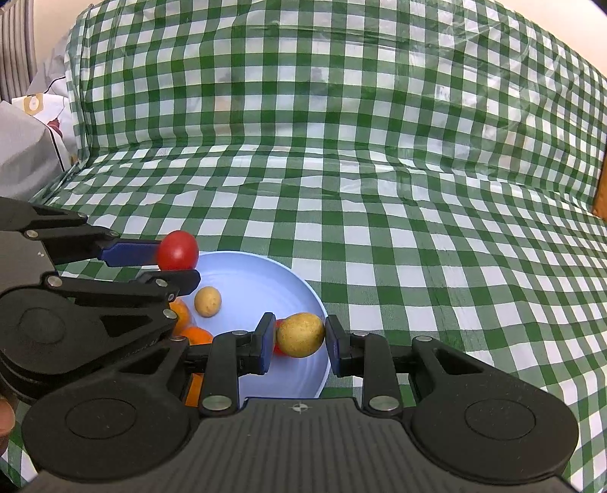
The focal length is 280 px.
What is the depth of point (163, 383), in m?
0.060
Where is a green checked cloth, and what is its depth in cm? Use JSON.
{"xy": [412, 154], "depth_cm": 53.3}
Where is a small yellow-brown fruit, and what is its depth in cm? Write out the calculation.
Position in the image: (300, 334)
Edge pixels: (298, 313), (302, 357)
Apparent size = √((302 − 298)² + (357 − 313)²) = 44 px
Actual size ≈ 2.3 cm
Distance from the camera = focal length × actual size / apparent size = 280 × 2.3 / 44 = 14.6 cm
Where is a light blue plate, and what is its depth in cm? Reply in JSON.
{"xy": [253, 284], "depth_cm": 29.2}
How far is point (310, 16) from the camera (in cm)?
39.6
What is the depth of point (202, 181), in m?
0.447
